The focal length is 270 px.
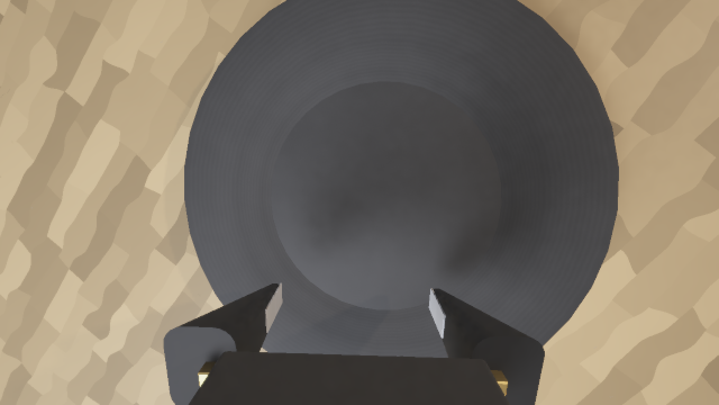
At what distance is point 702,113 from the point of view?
15.0 cm

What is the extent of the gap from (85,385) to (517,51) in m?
0.412

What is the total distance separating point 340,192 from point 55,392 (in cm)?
31.9

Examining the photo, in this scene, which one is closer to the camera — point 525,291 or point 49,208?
point 525,291

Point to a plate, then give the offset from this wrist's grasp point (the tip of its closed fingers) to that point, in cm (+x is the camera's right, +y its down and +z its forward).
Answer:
(401, 172), offset (2.9, -7.4, 1.1)

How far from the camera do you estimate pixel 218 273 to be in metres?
0.187

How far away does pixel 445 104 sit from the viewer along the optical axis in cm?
16.3

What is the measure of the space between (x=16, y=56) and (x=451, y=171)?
32.7cm

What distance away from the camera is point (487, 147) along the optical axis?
0.163 m

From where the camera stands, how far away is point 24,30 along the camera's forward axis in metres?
0.199

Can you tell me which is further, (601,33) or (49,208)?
(49,208)

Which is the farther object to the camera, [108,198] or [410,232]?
[108,198]

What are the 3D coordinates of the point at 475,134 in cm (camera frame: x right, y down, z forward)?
(7.0, -4.1, 16.3)

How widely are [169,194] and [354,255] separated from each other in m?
0.145

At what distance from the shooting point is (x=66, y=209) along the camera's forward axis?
21.5 centimetres

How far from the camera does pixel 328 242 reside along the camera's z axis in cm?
18.5

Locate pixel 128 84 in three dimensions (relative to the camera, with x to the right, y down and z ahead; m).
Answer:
(-0.164, -0.084, 0.194)

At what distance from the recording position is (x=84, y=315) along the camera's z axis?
0.744 feet
